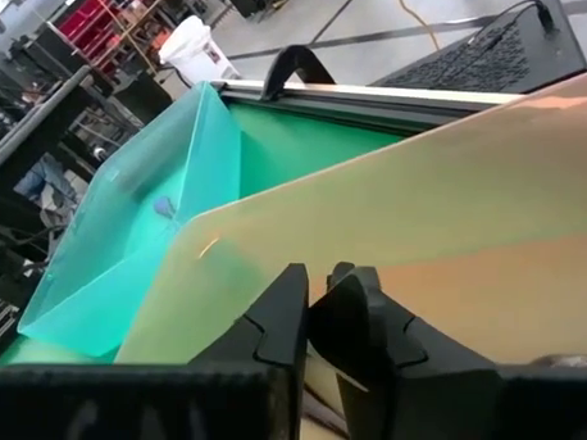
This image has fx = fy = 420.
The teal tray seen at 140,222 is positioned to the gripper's left.
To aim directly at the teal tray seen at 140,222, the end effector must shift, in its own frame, down.
